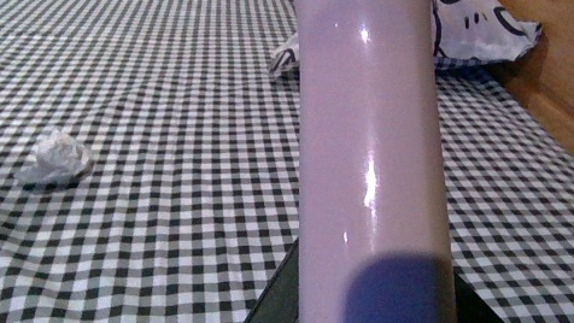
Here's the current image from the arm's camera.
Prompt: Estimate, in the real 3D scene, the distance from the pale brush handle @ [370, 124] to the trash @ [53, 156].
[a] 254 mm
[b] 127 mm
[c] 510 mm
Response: c

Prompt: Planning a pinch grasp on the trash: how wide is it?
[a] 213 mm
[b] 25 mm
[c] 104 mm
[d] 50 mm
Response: d

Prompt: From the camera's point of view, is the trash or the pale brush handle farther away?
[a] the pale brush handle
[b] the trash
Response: b

